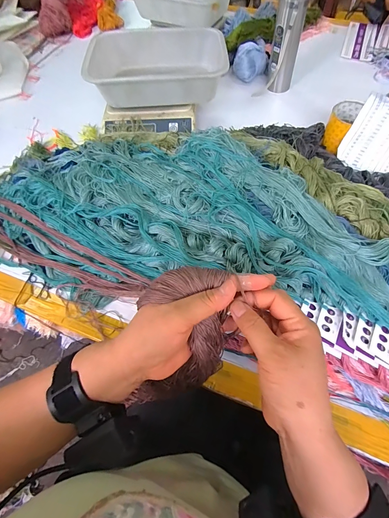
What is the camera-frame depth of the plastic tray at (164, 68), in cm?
57.8
